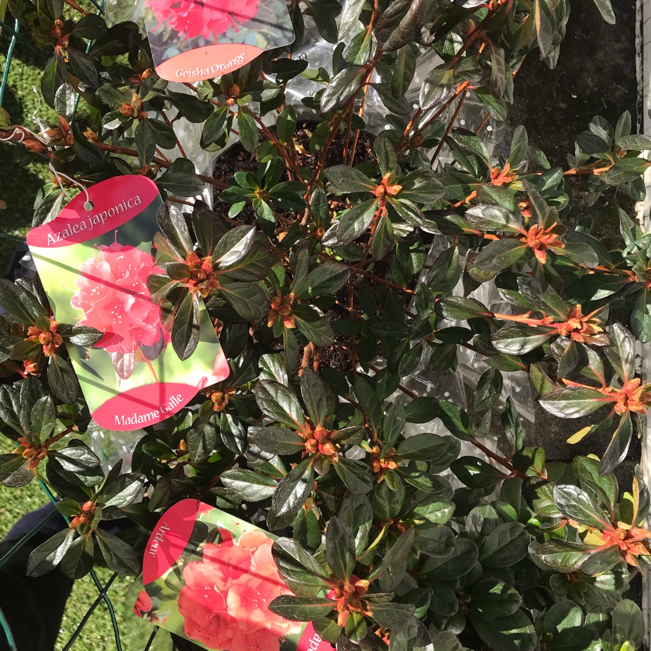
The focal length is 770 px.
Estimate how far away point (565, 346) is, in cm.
32.3
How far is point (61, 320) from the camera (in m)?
0.333
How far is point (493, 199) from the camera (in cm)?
33.2
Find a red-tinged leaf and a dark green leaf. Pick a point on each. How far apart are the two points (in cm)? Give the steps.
Red-tinged leaf: pixel (574, 401), depth: about 31.8 cm
Dark green leaf: pixel (301, 607), depth: about 30.1 cm
Difference across the image: about 13.6 cm
Depth difference = 31.8 - 30.1 = 1.7 cm
Total distance = sqrt(difference across the image^2 + depth difference^2) = sqrt(13.6^2 + 1.7^2) = 13.7 cm
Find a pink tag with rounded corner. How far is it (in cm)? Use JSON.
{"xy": [119, 307], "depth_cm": 33.2}
